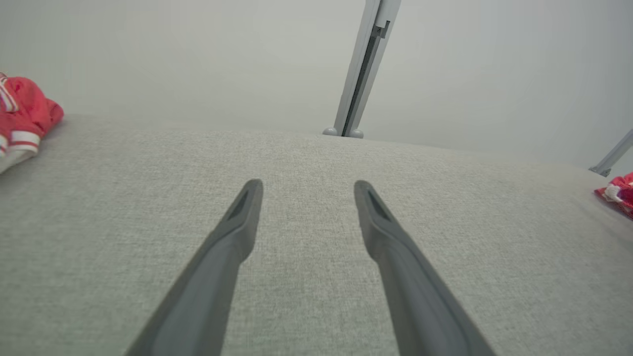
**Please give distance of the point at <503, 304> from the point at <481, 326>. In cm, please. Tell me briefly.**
It comes to 2.9 cm.

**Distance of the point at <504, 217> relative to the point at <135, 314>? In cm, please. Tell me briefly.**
About 31.0 cm, straight-line.

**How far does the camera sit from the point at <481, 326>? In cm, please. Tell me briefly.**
Depth: 14.4 cm.

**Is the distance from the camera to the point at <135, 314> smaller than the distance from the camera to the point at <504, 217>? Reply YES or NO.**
YES

